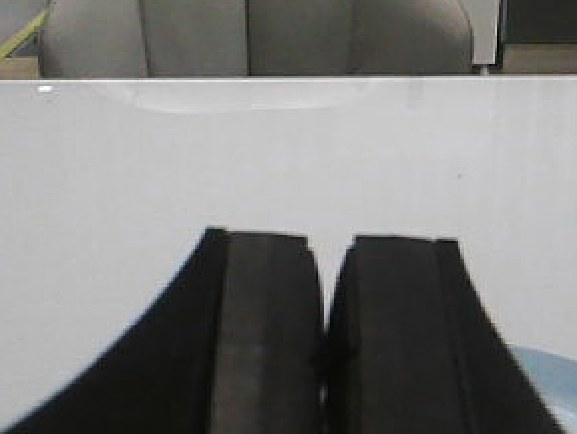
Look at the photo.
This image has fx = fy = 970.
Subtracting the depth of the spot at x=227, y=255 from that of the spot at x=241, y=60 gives 1.068 m.
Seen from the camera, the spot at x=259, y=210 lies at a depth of 0.655 m.
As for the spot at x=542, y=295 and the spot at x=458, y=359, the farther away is the spot at x=542, y=295.
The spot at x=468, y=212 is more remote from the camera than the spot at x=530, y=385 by 0.554 m.
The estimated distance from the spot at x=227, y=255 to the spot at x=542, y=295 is 0.458 m.
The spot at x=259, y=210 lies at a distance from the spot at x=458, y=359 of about 0.564 m.
